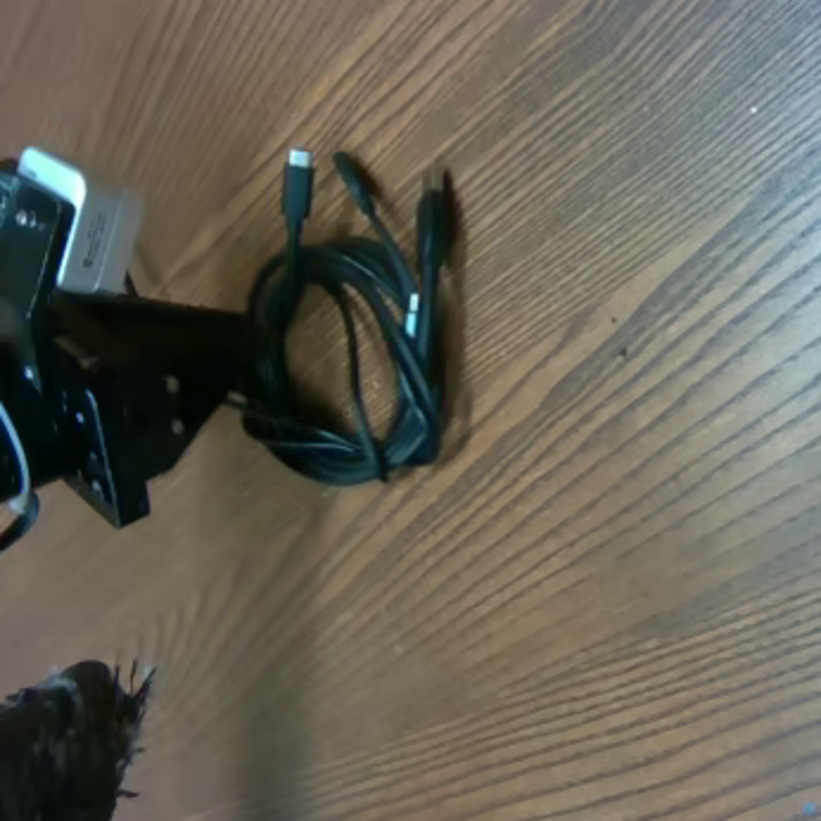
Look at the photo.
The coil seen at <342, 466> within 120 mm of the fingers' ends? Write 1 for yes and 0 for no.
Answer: 0
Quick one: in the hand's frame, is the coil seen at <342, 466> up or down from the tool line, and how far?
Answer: 96 mm down
